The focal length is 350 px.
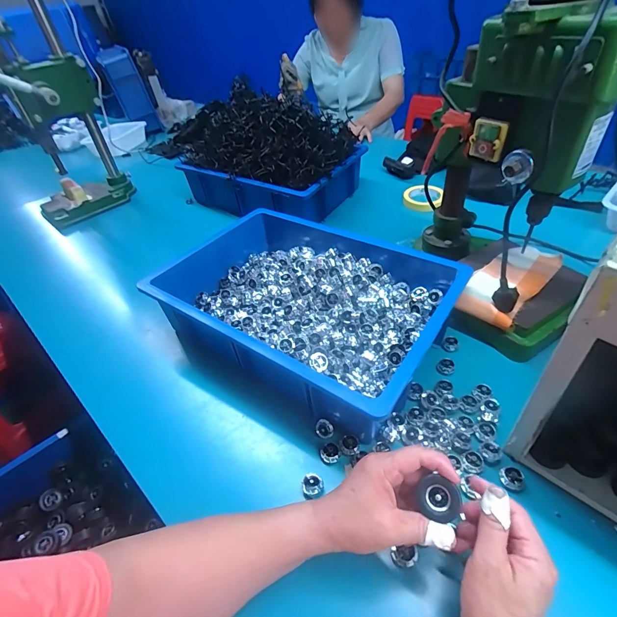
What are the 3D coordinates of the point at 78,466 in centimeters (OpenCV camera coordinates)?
(-46.1, 31.6, 70.2)

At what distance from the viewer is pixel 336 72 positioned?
1.478 meters

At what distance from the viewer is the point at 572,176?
0.460m

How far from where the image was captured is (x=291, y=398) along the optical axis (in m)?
0.490

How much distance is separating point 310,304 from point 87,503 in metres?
0.573

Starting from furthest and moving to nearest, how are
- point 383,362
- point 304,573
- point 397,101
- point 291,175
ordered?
point 397,101 > point 291,175 > point 383,362 > point 304,573

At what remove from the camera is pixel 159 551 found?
32.6cm

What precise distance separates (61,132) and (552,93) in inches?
103.40

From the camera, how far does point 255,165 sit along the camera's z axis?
2.825 ft

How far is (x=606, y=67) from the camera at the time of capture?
0.369m

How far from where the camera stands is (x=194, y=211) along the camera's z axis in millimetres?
1095

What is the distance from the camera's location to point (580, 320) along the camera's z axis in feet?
0.931

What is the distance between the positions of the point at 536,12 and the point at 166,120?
1995 mm

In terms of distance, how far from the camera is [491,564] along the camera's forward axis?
0.278 metres

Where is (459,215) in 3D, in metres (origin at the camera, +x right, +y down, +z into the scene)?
(0.281, -0.174, 0.652)

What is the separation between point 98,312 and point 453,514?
4.719 ft

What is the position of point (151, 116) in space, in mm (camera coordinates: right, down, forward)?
(-845, -1032, 1884)

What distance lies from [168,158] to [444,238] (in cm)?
117.2

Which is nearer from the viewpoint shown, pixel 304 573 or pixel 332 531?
pixel 332 531

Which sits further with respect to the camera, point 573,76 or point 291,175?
point 291,175

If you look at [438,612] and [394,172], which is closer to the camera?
[438,612]

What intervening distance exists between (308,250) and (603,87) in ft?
1.499

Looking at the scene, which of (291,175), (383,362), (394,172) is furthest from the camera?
(394,172)
